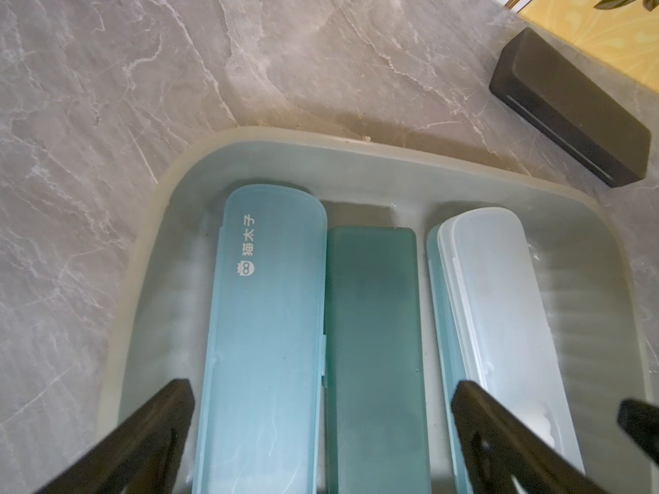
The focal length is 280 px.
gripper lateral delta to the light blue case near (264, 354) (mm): left: 34
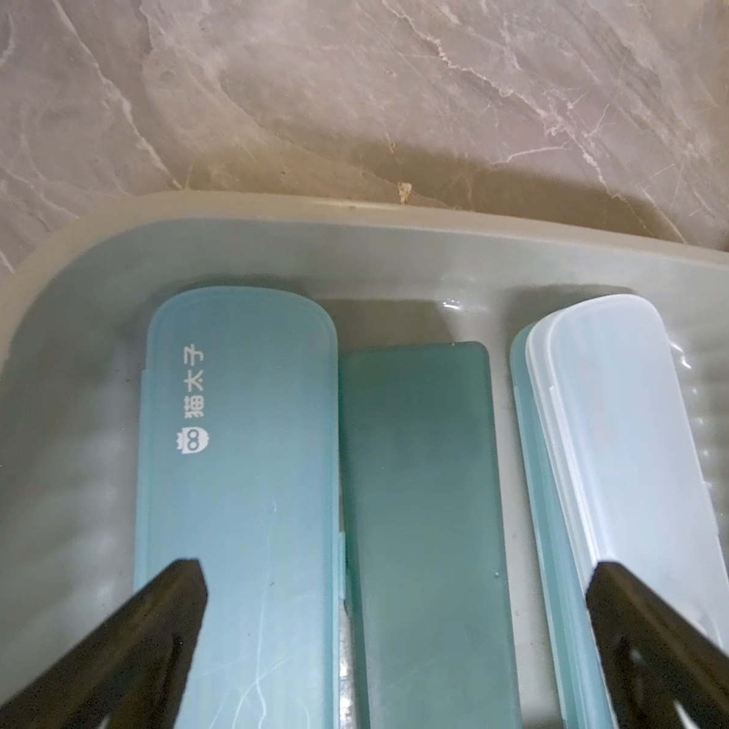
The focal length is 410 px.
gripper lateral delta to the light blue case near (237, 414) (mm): left: 59
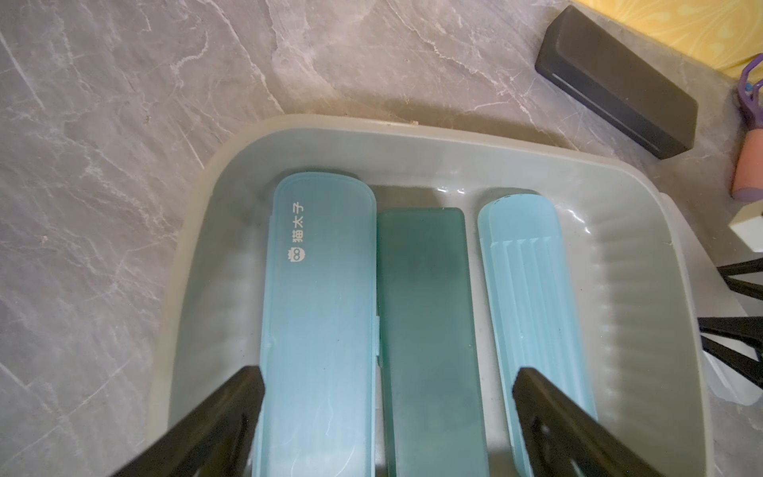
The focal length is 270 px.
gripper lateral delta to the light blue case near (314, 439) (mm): left: 43
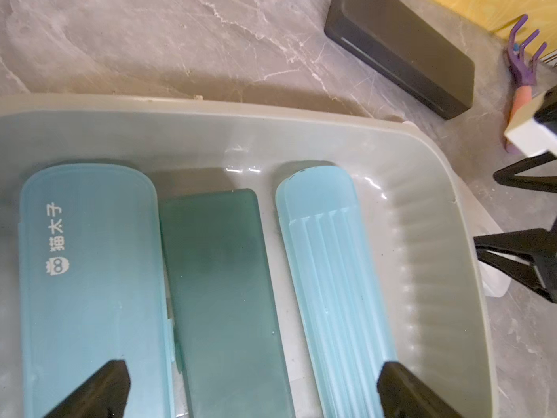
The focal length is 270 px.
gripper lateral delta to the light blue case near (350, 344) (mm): right: 83
